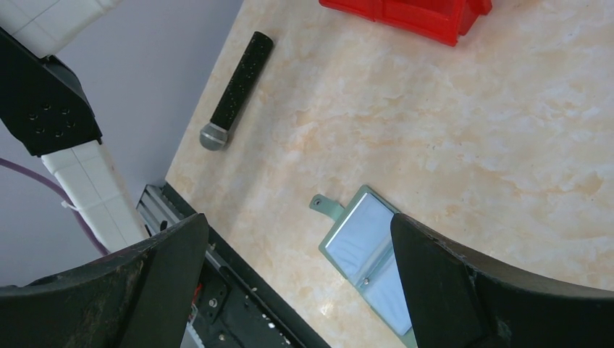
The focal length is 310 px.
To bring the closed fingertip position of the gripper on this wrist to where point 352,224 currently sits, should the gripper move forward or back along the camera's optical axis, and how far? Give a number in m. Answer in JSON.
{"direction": "forward", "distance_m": 0.238}

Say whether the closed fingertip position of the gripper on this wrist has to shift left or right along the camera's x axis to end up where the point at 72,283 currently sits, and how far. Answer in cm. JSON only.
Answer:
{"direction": "left", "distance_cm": 4.8}

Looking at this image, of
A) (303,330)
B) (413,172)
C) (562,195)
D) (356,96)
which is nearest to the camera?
(562,195)

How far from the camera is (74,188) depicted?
338 millimetres

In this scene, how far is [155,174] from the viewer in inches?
30.03

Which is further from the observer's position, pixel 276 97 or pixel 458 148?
pixel 276 97

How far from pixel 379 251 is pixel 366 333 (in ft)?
0.31

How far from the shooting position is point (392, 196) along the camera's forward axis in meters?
0.37

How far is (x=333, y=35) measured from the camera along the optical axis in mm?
494

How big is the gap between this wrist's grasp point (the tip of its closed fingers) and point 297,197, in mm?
313

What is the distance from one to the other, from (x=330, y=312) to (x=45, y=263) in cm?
66.1

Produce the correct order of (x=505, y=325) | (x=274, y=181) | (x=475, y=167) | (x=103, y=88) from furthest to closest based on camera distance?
1. (x=103, y=88)
2. (x=274, y=181)
3. (x=475, y=167)
4. (x=505, y=325)

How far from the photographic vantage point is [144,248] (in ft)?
0.31

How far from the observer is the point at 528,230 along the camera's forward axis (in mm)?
283

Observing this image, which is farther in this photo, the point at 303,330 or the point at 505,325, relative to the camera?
the point at 303,330

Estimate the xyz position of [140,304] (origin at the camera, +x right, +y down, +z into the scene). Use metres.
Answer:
(-0.046, 0.036, 0.086)

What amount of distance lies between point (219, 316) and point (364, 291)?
0.868 feet

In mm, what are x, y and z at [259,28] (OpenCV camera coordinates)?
(-96, -295, 624)

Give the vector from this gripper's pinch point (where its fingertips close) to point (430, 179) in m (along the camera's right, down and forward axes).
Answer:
(0.142, -0.017, 0.200)

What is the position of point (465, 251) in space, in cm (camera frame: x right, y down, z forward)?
(4.9, 2.4, 9.7)

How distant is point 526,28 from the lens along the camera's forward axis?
1.065 ft

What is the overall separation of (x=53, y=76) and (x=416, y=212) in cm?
37.3

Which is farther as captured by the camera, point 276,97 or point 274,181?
point 276,97

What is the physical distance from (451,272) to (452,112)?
0.31 metres

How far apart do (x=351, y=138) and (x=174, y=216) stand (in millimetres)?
428

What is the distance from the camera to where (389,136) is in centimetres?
39.2

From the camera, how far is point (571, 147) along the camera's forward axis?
10.98 inches
